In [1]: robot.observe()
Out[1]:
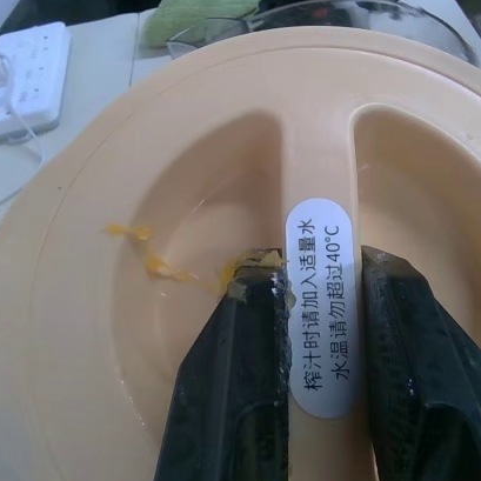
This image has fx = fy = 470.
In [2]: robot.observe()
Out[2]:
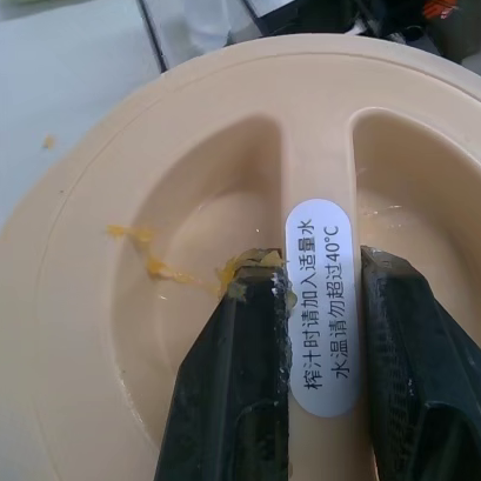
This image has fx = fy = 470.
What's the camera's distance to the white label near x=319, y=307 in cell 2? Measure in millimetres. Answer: 86 millimeters.
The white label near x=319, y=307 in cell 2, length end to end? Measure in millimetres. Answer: 42 millimeters.
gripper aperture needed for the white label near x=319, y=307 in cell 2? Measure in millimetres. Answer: 12 millimeters.
